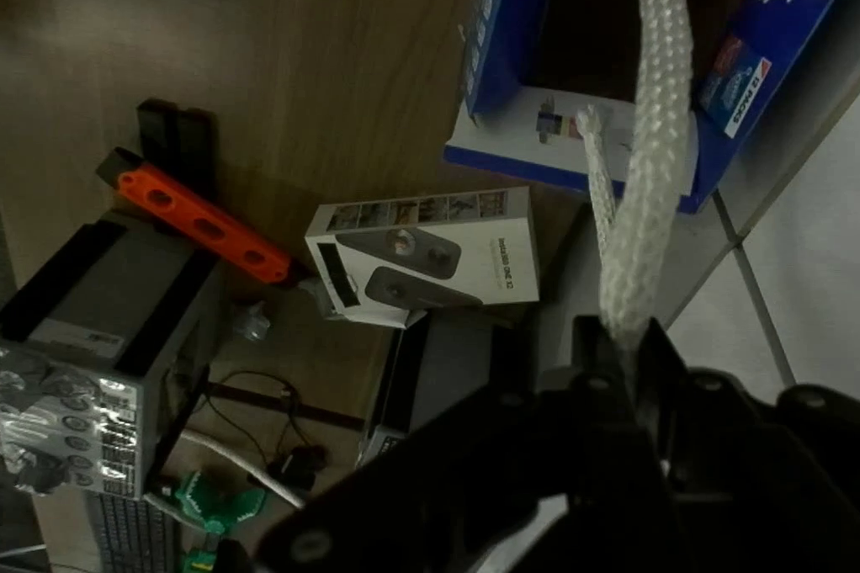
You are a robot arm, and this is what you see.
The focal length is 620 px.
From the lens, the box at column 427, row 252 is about 63.2 centimeters away.
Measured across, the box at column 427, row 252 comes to 12.2 centimeters.
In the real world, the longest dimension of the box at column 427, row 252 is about 23.0 centimeters.
